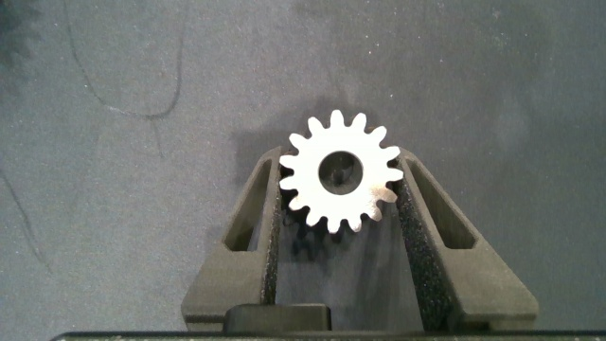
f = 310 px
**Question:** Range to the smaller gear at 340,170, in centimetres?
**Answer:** 11.9 centimetres

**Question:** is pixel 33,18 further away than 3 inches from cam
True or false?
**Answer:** true

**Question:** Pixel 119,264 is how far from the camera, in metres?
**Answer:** 0.133 metres

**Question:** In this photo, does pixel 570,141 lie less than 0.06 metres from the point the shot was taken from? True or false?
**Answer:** false

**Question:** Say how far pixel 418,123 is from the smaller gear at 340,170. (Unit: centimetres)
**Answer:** 3.9 centimetres

